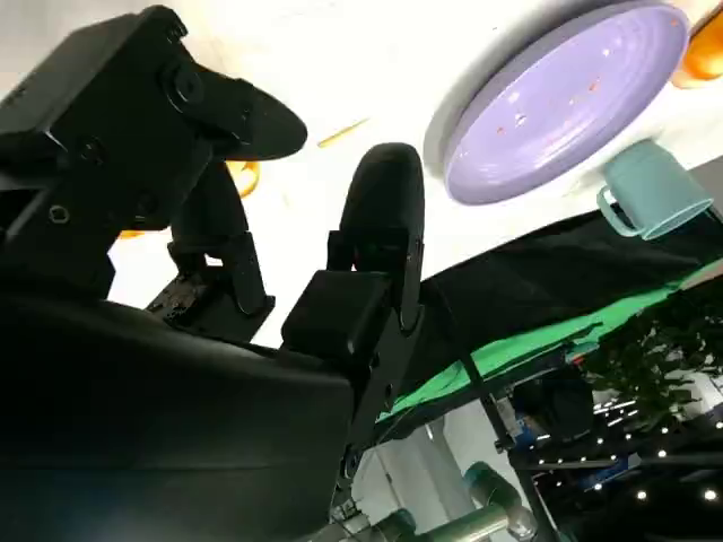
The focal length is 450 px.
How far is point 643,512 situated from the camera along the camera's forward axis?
5028 millimetres

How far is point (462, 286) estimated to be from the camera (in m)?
0.974

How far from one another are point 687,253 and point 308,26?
1106 millimetres

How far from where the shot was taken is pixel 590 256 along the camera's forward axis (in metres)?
1.001

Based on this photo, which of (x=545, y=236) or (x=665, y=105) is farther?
(x=545, y=236)

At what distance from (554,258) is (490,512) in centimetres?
80.5

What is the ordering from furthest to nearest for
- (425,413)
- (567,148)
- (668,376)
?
1. (668,376)
2. (425,413)
3. (567,148)

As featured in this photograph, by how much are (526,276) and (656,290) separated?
12.21 inches

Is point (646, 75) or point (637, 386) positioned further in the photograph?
point (637, 386)

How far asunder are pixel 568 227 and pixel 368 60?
36.25 inches

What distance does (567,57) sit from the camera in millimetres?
308

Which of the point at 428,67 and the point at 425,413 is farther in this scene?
the point at 425,413

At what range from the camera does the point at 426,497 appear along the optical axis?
1.699m

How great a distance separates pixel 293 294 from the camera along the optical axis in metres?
0.478

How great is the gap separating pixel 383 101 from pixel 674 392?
4628 mm

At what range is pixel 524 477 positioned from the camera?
0.883 meters

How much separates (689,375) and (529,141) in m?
4.327

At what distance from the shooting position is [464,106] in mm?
311

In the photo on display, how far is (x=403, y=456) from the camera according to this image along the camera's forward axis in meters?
1.753

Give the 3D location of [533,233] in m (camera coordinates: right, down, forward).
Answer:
(0.399, -0.098, 1.026)

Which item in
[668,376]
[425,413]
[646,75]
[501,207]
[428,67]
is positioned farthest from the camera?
[668,376]

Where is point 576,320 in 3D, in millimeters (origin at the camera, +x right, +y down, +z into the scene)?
(474, 99, 971)

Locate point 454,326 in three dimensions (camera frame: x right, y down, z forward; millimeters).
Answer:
(194, 108, 923)
